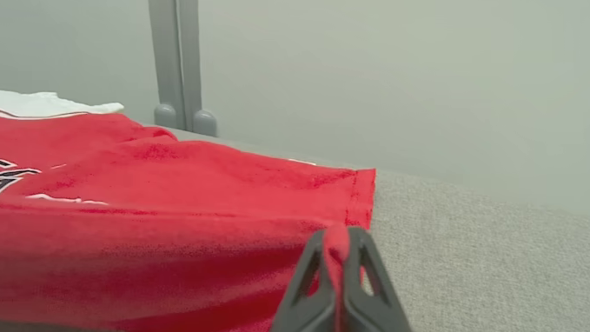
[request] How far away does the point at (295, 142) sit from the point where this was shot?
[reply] 0.745 m
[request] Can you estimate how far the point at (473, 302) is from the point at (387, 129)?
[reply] 0.468 m
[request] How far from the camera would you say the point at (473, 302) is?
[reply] 0.255 m
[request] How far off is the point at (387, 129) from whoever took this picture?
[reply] 0.699 m
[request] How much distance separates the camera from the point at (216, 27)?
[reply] 0.680 m
